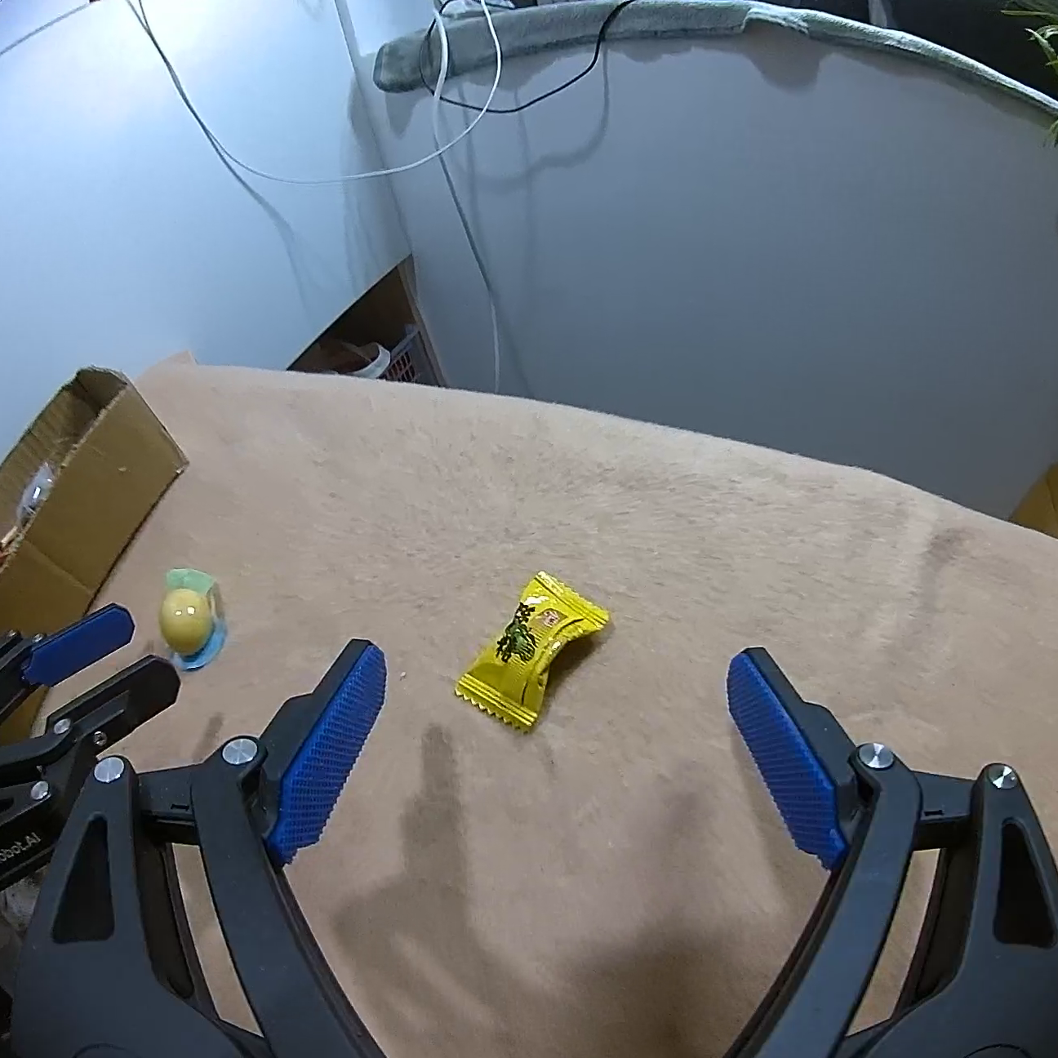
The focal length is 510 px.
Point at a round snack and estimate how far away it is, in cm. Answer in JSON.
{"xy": [186, 620], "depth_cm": 15.7}
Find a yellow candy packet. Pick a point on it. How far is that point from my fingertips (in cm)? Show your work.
Where the fingertips would meet: pixel (554, 657), depth ~ 12.9 cm
Yellow candy packet: pixel (504, 683), depth ~ 13.9 cm
Forward = object depth - fingertip depth = 13.9 - 12.9 = 1.0 cm
Right of the fingertips ~ -1.5 cm
Down from the fingertips ~ 1.1 cm
Straight-line distance = sqrt(forward**2 + right**2 + down**2) = sqrt(1.0**2 + (-1.5)**2 + 1.1**2) = 2.1 cm
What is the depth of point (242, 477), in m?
0.216
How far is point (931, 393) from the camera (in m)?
0.461
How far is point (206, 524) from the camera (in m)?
0.203
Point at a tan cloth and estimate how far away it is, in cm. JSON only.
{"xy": [589, 886], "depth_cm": 10.7}
